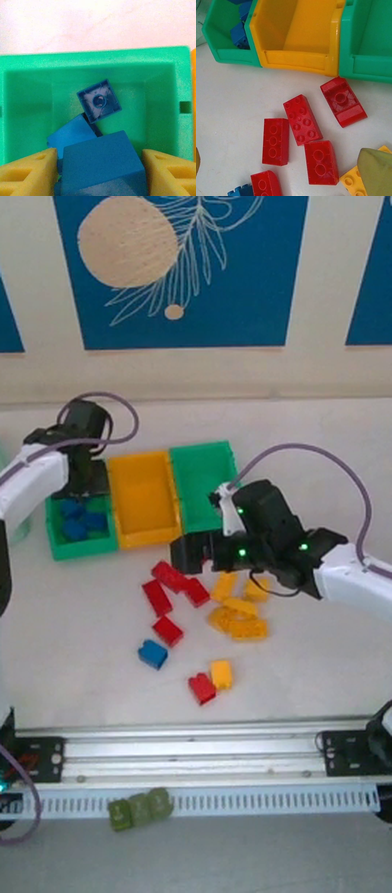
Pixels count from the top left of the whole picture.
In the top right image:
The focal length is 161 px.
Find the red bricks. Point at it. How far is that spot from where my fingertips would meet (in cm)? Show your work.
Where the fingertips would meet: at (278, 155), depth ~ 9.4 cm
Red bricks: at (276, 141), depth ~ 22.5 cm
Forward = object depth - fingertip depth = 22.5 - 9.4 = 13.1 cm
Right of the fingertips ~ -0.1 cm
Down from the fingertips ~ 2.7 cm
Straight-line distance = sqrt(forward**2 + right**2 + down**2) = sqrt(13.1**2 + (-0.1)**2 + 2.7**2) = 13.4 cm
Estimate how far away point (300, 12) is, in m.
0.279
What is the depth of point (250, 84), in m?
0.304
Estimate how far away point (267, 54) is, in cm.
23.9
